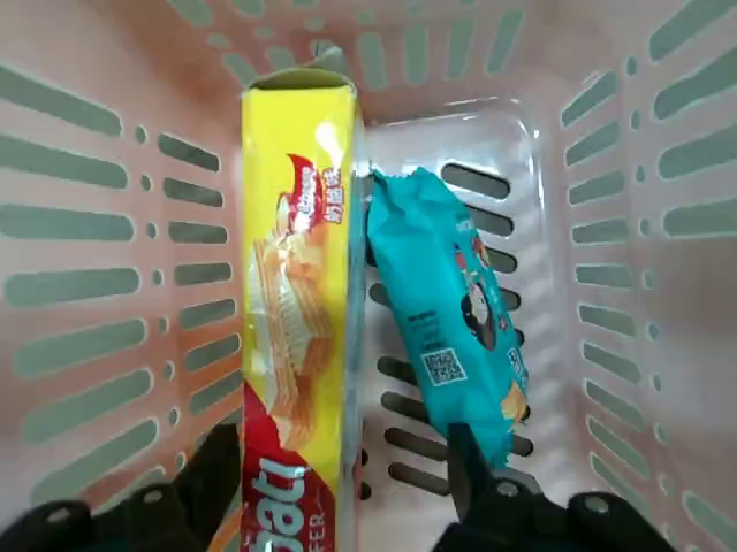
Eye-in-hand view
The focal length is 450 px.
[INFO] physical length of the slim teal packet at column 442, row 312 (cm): 12
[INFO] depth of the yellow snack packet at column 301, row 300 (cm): 13
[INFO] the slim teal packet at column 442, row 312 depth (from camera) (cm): 17
